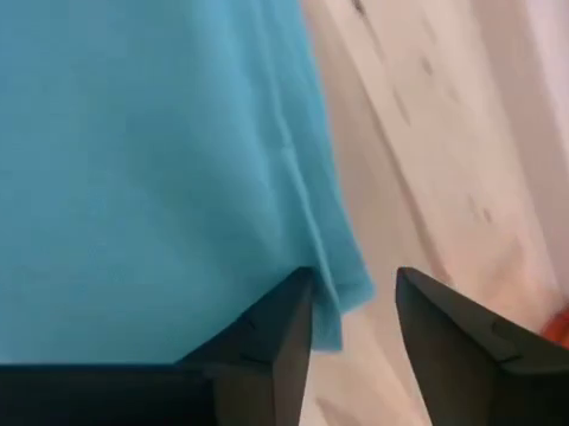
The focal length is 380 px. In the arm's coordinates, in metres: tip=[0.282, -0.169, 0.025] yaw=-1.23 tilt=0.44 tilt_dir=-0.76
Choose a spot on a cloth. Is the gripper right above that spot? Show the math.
Cloth: pixel (138, 189)
Spot straight below the gripper: (310, 251)
Offset right in the image ≈ -0.056 m
Offset up in the image ≈ 0.025 m
Image right, in the arm's axes = (cos(yaw), sin(yaw)) = (cos(-1.23), sin(-1.23)) = (0.334, -0.942)
Image up, in the arm's axes = (-sin(yaw), cos(yaw)) = (0.942, 0.334)
Move = offset right × image right + offset up × image up = -0.056 × (0.334, -0.942) + 0.025 × (0.942, 0.334) = (0.005, 0.061) m
New position = tip + move = (0.282, -0.169) + (0.005, 0.061) = (0.287, -0.108) m
Distance to move = √(0.005² + 0.061²) = 0.061 m
Lined up (within 0.02 m)? 0.061 ≥ 0.02, so no
